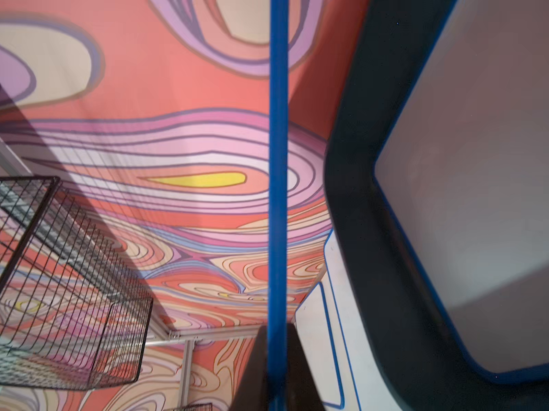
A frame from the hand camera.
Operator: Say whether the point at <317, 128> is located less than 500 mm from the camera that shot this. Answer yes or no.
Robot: Yes.
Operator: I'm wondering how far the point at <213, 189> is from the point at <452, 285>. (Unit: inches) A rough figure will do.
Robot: 12
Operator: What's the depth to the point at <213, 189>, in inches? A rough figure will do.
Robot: 14
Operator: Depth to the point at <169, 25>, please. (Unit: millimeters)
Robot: 203
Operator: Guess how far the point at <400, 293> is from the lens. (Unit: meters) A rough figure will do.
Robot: 0.21
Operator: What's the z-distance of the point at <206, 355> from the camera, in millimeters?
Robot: 849
